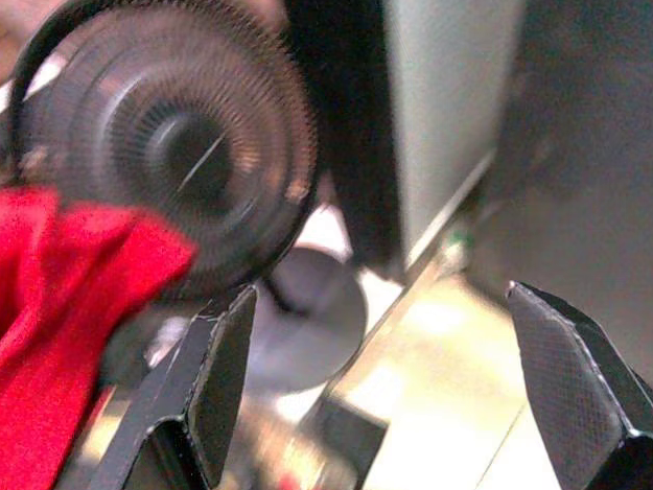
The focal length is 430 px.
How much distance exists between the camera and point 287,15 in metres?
0.480

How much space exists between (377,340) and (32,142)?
2.109 feet

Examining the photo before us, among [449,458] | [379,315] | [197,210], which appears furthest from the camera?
[379,315]

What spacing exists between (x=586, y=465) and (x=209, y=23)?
47.9cm

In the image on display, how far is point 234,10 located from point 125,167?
0.654 ft

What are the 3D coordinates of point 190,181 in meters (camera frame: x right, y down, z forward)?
(-0.147, -0.069, 0.462)

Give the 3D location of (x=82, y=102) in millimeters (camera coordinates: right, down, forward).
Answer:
(-224, -130, 388)

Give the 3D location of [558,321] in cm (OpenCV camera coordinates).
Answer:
(4.8, 1.6, 8.7)

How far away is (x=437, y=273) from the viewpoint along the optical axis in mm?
880

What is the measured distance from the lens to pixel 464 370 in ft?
2.514

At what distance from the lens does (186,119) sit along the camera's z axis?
0.445 meters

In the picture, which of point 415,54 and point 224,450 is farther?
point 415,54

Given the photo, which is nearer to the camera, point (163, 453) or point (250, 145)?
point (163, 453)

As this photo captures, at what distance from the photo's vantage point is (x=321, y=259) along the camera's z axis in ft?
2.908

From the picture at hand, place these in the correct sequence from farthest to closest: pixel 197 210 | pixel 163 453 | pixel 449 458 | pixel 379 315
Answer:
pixel 379 315
pixel 449 458
pixel 197 210
pixel 163 453

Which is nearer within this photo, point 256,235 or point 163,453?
point 163,453

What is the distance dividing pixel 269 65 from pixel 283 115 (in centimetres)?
6.1

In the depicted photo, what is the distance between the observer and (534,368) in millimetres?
97

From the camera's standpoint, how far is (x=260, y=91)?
49.4 centimetres

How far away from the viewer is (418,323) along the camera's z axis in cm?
83.2

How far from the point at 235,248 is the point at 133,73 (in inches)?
8.45

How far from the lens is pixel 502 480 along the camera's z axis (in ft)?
2.138

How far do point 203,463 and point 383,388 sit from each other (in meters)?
0.751
